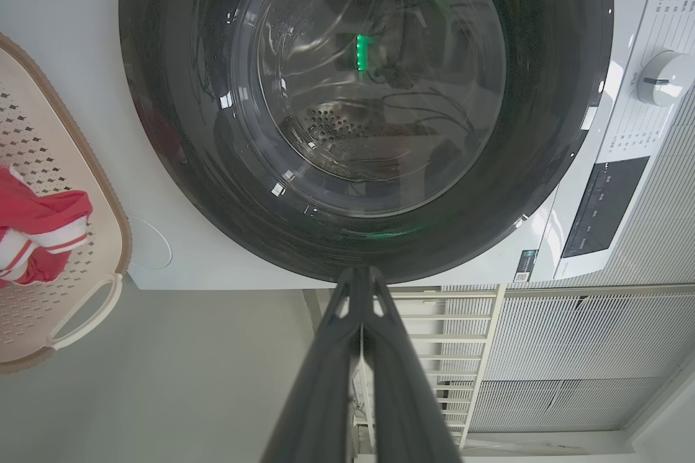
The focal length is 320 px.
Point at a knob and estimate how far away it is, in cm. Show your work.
Position in the image: (667, 76)
Endpoints: (656, 105), (677, 52)
Span in pixels = sqrt((677 - 656)**2 + (105 - 52)**2) = 57 px
Physical span ~ 5.5 cm
Distance from the camera = focal length * physical span / span in pixels = 320 * 5.5 / 57 = 30.9 cm
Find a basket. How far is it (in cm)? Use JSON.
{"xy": [33, 129], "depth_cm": 32.0}
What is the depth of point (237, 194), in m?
0.37
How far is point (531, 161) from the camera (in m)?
0.34
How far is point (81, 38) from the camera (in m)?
0.32
